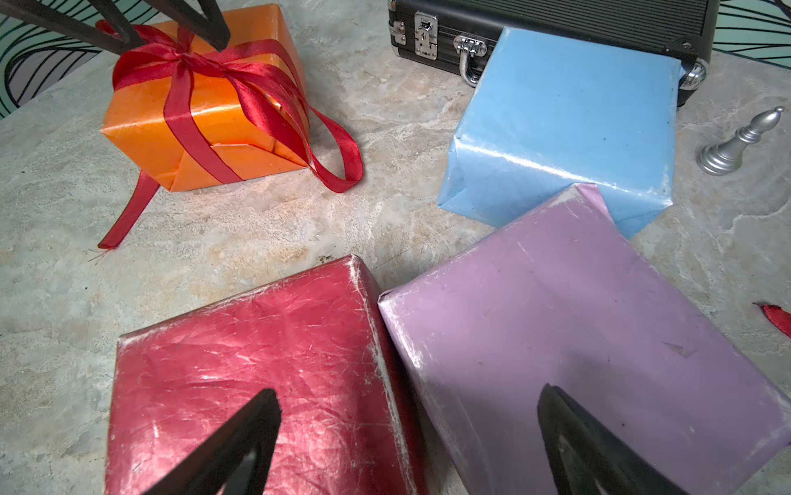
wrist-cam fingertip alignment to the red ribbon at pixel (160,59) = left: 20.4 cm / up: 11.4 cm
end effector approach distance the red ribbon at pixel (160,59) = 20.6 cm
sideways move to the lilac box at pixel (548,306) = right: 7.2 cm
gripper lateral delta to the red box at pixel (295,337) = left: 5.6 cm
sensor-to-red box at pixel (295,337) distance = 14.1 cm
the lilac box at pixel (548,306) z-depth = 13.9 cm
